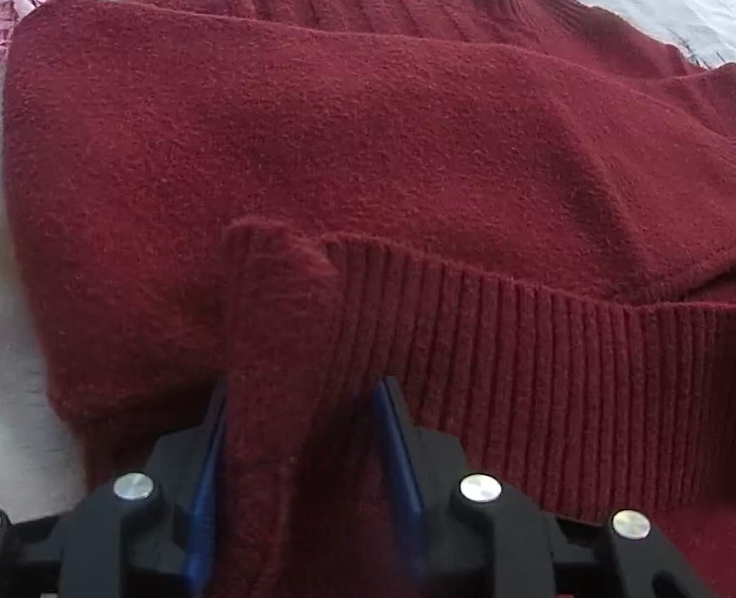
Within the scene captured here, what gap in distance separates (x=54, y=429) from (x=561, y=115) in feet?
0.712

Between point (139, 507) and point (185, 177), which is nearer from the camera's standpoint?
point (139, 507)

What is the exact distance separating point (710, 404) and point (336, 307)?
14.0cm

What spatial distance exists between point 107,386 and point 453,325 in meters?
0.088

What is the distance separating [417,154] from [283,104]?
0.049 metres

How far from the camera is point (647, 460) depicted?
0.142 m

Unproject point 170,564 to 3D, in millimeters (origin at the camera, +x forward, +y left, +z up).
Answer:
(63, 27, -39)

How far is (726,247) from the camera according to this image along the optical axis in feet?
0.664

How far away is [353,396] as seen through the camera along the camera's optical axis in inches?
4.80

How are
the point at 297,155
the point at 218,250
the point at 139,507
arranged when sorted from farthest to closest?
the point at 297,155
the point at 218,250
the point at 139,507

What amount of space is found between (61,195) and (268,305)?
70 mm

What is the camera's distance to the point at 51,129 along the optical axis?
5.01 inches

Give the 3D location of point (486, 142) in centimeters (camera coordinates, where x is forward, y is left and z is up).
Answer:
(18.2, -4.5, 5.8)

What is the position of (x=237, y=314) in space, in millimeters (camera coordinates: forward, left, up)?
(106, 28, -3)

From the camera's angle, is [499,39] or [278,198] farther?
[499,39]

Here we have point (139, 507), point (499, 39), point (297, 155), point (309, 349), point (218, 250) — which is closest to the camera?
point (139, 507)

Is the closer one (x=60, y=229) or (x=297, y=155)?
(x=60, y=229)

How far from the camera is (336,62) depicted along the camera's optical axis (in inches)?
7.15

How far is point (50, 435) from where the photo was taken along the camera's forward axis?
0.111m

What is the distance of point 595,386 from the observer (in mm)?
142

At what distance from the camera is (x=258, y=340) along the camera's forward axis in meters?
0.104

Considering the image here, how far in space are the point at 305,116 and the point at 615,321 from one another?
122 mm

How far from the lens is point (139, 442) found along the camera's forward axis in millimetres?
111
